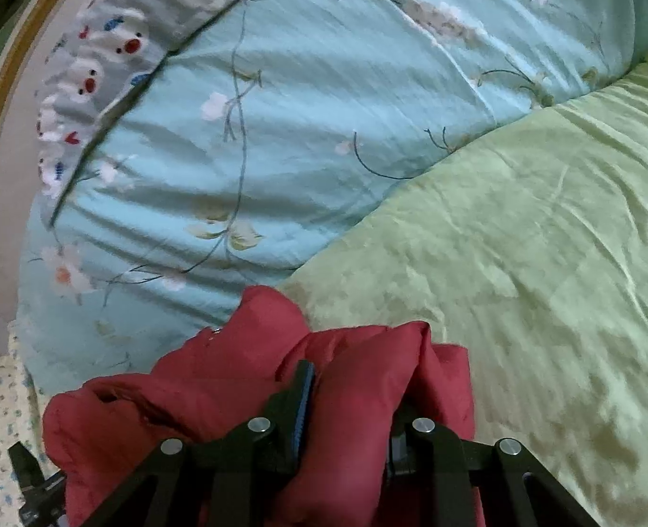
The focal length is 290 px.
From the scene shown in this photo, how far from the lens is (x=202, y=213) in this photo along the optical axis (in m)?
0.269

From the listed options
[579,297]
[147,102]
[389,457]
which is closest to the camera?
[389,457]

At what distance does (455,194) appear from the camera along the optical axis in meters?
0.225

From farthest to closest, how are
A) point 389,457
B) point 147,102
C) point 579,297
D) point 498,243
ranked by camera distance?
point 147,102 → point 498,243 → point 579,297 → point 389,457

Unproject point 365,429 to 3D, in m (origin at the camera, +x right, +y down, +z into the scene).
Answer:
(0.012, 0.047, 0.073)

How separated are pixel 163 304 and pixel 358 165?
275 mm

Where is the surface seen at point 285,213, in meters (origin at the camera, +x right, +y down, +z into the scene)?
(-0.037, -0.048, 0.276)

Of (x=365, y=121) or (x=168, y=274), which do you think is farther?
(x=168, y=274)

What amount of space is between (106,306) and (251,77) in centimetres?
32.4

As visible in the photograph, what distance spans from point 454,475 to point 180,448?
7.4 centimetres

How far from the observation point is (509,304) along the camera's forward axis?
15.6 cm

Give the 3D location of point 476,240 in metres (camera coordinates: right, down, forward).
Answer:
(0.112, -0.019, 0.196)

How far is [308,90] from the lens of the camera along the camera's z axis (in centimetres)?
22.7

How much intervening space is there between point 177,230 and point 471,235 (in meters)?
0.271

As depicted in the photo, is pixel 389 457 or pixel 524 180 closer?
pixel 389 457

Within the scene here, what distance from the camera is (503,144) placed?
219 mm

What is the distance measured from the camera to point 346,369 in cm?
9.9

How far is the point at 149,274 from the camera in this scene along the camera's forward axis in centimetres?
29.4

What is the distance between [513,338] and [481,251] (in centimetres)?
7.1

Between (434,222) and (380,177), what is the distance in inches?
2.73

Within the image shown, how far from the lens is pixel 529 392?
11.9 cm

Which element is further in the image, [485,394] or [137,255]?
[137,255]

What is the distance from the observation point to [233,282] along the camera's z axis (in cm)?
31.4
